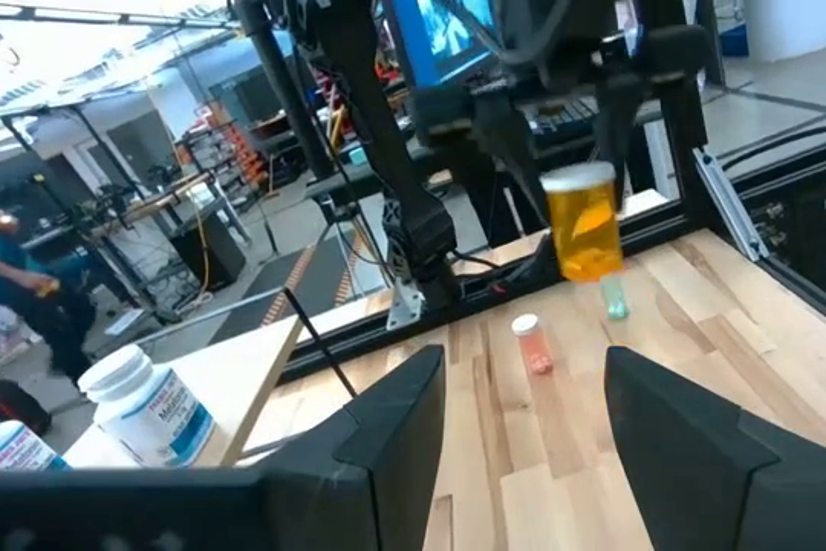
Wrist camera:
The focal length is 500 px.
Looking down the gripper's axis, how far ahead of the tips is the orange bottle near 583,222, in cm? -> 20.0 centimeters
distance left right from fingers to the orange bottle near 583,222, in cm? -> 5.1 centimeters to the right
